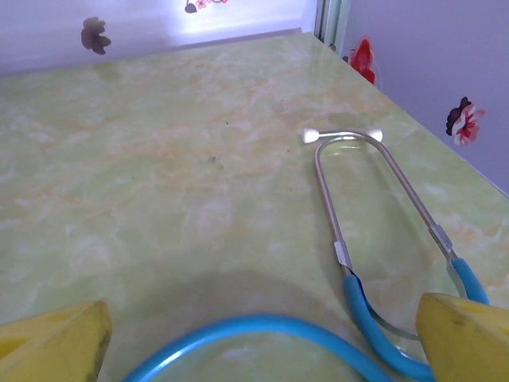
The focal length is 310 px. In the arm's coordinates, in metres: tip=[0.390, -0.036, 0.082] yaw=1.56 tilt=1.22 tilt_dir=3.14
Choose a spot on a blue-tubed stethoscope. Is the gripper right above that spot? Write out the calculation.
Blue-tubed stethoscope: pixel (359, 309)
Where the gripper would land: (265, 379)
Gap right in the picture ~ 0.050 m
Gap up in the picture ~ 0.030 m
Picture right, in the arm's axes = (cos(yaw), sin(yaw)) = (cos(1.56), sin(1.56)) = (0.011, 1.000)
Picture up, in the arm's axes = (-sin(yaw), cos(yaw)) = (-1.000, 0.011)
Move = gap right * picture right + gap up * picture up = 0.050 * (0.011, 1.000) + 0.030 * (-1.000, 0.011) = (-0.029, 0.050) m
Target = tip + move = (0.390, -0.036) + (-0.029, 0.050) = (0.361, 0.014) m
Length of the move = sqrt((-0.029)**2 + 0.050**2) = 0.058 m
Lined up (within 0.02 m)? 0.058 >= 0.02, so no
